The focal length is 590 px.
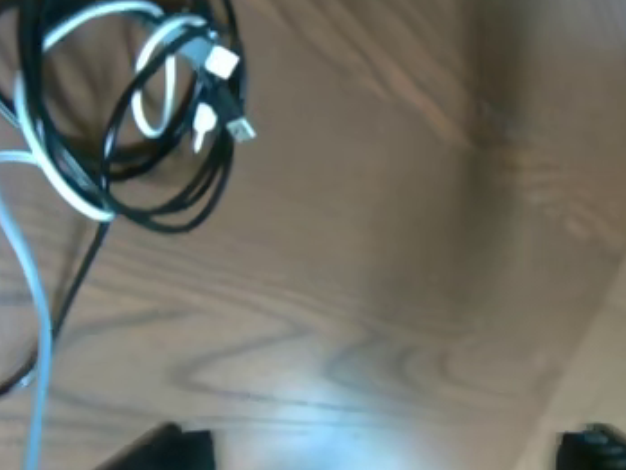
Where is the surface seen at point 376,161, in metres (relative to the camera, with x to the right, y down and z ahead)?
(0.048, -0.055, 0.434)

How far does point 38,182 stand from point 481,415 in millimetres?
628

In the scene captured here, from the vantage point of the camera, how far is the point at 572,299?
80.2cm

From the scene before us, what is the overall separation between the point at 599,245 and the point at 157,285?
661 millimetres

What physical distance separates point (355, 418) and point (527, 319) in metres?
0.299

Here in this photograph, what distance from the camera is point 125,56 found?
0.297 metres

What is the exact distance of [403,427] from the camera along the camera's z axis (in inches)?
24.36

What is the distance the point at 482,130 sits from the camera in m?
0.505

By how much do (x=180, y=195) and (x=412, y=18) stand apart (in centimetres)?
20.1

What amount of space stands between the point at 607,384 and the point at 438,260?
0.499 metres

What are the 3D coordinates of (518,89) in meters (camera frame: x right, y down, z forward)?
(0.188, -0.133, 0.517)

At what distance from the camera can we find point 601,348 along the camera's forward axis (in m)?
0.862

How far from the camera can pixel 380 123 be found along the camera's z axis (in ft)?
1.383

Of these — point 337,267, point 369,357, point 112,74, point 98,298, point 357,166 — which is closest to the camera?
point 112,74

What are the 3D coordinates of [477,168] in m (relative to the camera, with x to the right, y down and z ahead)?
(0.151, -0.061, 0.523)

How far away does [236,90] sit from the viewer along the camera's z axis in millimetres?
325

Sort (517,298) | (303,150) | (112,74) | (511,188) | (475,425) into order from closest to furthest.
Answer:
(112,74) → (303,150) → (511,188) → (517,298) → (475,425)

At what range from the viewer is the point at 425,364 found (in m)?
0.599

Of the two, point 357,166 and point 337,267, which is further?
point 337,267

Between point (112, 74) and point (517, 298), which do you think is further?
point (517, 298)

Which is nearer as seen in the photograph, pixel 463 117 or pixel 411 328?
pixel 463 117

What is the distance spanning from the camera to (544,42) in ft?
1.684

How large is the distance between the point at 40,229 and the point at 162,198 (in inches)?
2.48
